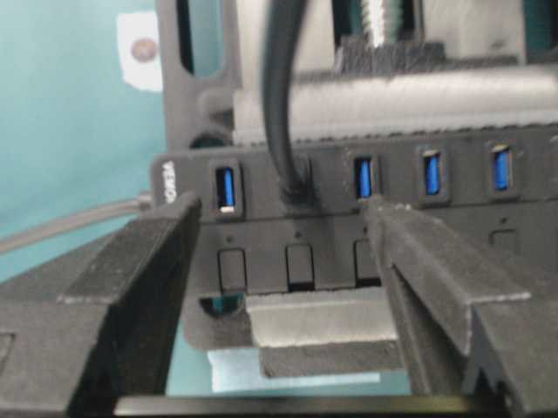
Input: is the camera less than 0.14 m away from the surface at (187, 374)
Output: No.
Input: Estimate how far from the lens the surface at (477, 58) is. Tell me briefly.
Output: 0.174 m from the camera.
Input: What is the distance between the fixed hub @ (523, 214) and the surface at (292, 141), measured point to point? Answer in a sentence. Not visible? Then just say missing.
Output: That's roughly 0.073 m.
